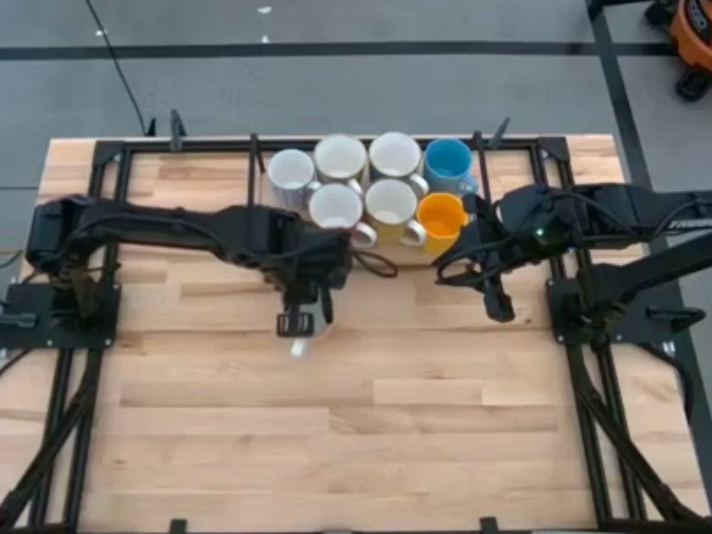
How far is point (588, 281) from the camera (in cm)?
91.5
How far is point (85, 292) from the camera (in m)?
0.905
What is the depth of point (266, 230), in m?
0.696
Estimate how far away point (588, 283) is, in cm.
91.4
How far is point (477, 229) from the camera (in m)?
0.708
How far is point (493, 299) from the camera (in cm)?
72.6
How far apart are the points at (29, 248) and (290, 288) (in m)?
0.345
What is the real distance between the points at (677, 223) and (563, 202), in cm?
15.9
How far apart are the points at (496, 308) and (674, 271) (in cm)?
31.3
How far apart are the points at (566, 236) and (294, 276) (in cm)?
36.1
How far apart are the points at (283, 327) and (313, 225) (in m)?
0.164
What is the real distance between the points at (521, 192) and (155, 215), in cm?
43.8
